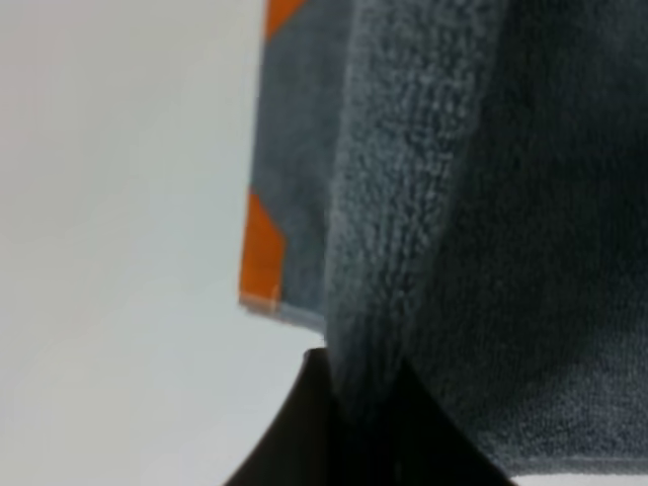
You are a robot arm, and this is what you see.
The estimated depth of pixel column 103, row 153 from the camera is 27.0 centimeters.
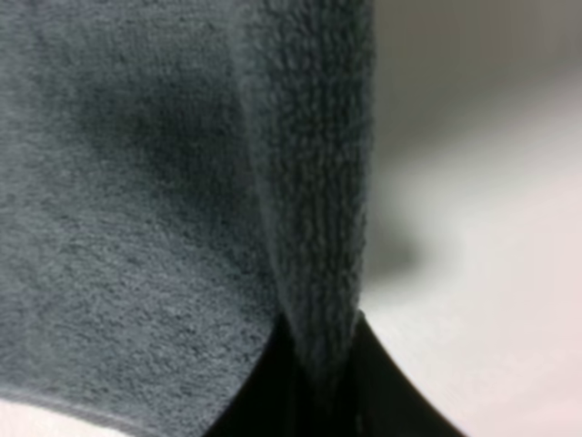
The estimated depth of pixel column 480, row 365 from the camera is 16.7 centimeters.
